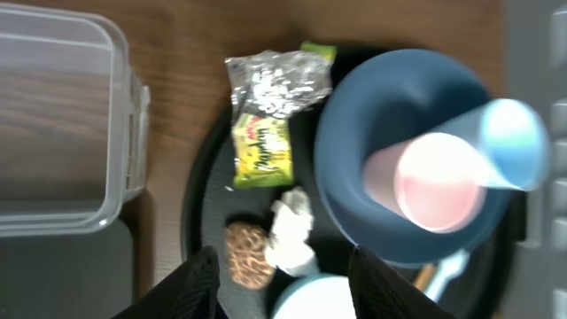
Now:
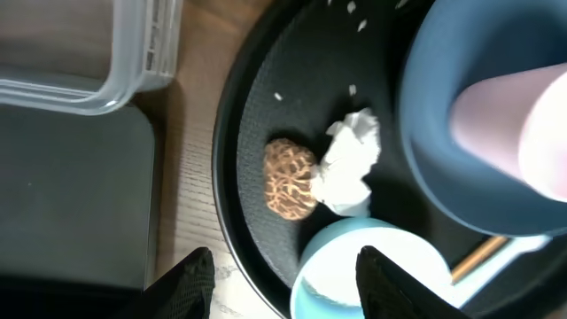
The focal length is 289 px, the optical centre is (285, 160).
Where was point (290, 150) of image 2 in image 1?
[244, 229]
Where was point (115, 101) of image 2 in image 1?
[111, 216]
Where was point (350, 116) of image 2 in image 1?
[285, 194]
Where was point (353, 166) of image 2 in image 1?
[294, 233]
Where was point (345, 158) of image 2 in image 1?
[287, 227]
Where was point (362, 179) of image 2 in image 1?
[305, 242]
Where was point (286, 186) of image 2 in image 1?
[245, 259]
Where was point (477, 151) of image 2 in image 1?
[382, 204]
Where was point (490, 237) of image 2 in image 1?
[419, 269]
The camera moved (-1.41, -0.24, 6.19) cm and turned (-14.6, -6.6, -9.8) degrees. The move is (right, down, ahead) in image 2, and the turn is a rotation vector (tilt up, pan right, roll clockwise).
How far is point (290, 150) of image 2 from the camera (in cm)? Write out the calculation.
Same point in image 1: (244, 229)
Lens distortion: small
Corrected for the turn = (244, 229) rotated by (14.6, 6.6, 9.8) degrees = (274, 149)
Parallax in x = 274 - 290 = -16 px
Pixels from centre = 274 - 285 = -11 px
Depth = (focal length * move right - pixels from centre * move ahead) / parallax = (289 * (-1.41) - (-11) * 6.19) / (-16) = (-407.49 - (-68.09)) / (-16) = -339.4 / (-16) = 21.2 cm
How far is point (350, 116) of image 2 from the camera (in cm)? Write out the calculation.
Same point in image 1: (285, 194)
Lens distortion: small
Corrected for the turn = (285, 194) rotated by (14.6, 6.6, 9.8) degrees = (319, 123)
Parallax in x = 319 - 350 = -31 px
Pixels from centre = 319 - 285 = 34 px
Depth = (focal length * move right - pixels from centre * move ahead) / parallax = (289 * (-1.41) - 34 * 6.19) / (-31) = (-407.49 - 210.46) / (-31) = -617.95 / (-31) = 19.9 cm
